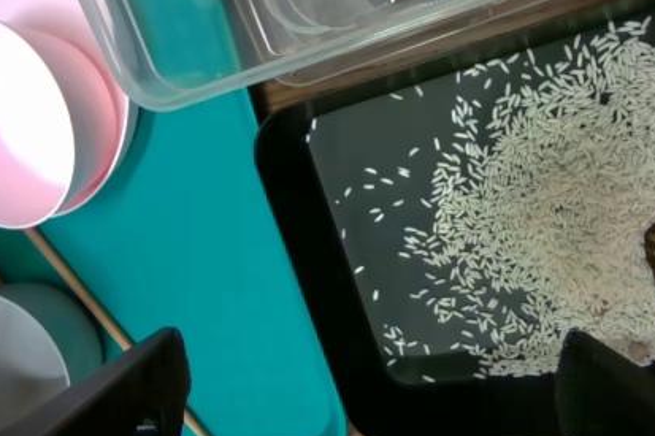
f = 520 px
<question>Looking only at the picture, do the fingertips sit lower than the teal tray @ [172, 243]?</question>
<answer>yes</answer>
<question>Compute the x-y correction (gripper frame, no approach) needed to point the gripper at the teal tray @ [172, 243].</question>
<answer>128 millimeters left; 108 millimeters down</answer>
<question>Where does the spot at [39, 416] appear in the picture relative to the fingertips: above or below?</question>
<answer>below</answer>
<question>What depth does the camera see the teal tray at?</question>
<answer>about 328 millimeters</answer>
